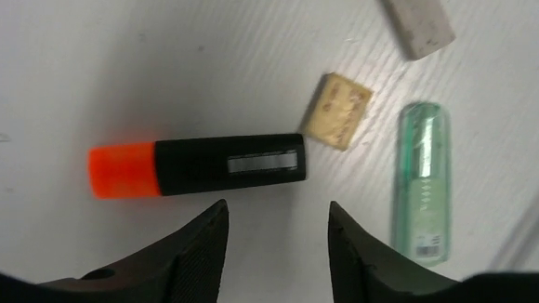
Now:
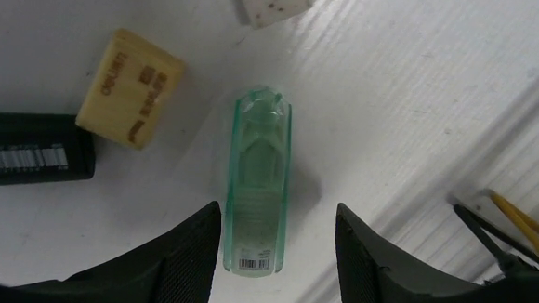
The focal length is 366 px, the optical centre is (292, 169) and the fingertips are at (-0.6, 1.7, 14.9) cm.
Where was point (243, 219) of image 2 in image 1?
[416, 209]
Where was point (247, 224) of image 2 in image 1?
[420, 212]
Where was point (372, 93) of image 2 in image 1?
[502, 101]
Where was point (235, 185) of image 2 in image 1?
[409, 177]
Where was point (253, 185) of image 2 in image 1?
[422, 177]
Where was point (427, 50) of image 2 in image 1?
[538, 64]
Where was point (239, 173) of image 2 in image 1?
[412, 167]
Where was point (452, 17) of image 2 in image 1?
out of view
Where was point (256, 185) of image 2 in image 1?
[425, 177]
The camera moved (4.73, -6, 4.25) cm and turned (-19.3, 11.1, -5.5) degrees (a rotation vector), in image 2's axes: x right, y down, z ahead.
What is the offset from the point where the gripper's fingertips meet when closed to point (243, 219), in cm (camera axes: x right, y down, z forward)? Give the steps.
In image 1: (416, 209)
Lens distortion: small
Without the rotation = (416, 209) rotated by (19.3, -11.1, 5.5) degrees = (343, 93)
Shift in y = 93 − 219 = -126 px
Pixels from centre = 93 − 169 = -76 px
Depth = (focal length × move down − pixels from centre × move ahead) / shift = (366 × (-6) − (-76) × 4.25) / (-126) = (-2196 − (-323)) / (-126) = -1873 / (-126) = 14.9 cm
Right of the camera = (x − centre x) × depth / focal length = (243 − 292) × 14.9 / 366 = -2.0 cm
Down from the camera = (y − centre y) × depth / focal length = (219 − 169) × 14.9 / 366 = 2.0 cm
Offset = (right, down, depth) − fingertips = (-2.0, 2.0, 14.9) − (-0.6, 1.7, 14.9) = (-1.4, 0.3, 0.0) cm
Would the fingertips close on that exact spot? yes
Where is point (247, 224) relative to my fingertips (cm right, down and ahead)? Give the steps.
In image 1: (420, 212)
Lens distortion: small
Without the rotation = (420, 212) rotated by (19.3, -11.1, 5.5) degrees = (347, 96)
Shift in y = 96 − 224 = -128 px
Pixels from centre = 96 − 169 = -73 px
Depth = (focal length × move down − pixels from centre × move ahead) / shift = (366 × (-6) − (-73) × 4.25) / (-128) = (-2196 − (-310.25)) / (-128) = -1885.75 / (-128) = 14.7 cm
Right of the camera = (x − centre x) × depth / focal length = (247 − 292) × 14.7 / 366 = -1.8 cm
Down from the camera = (y − centre y) × depth / focal length = (224 − 169) × 14.7 / 366 = 2.2 cm
Offset = (right, down, depth) − fingertips = (-1.8, 2.2, 14.7) − (-0.6, 1.7, 14.9) = (-1.2, 0.5, -0.2) cm
Would the fingertips close on that exact spot? yes
